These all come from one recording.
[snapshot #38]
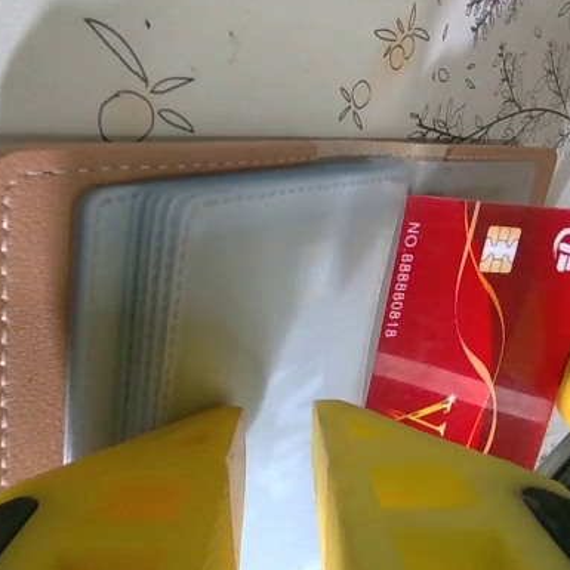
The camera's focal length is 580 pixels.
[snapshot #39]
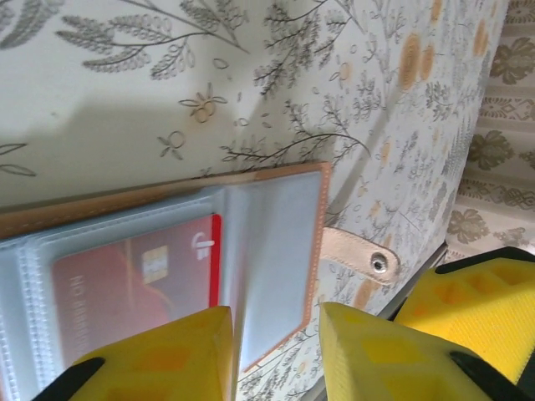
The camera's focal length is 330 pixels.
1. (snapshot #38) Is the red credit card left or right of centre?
right
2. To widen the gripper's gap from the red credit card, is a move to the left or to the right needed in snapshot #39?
right
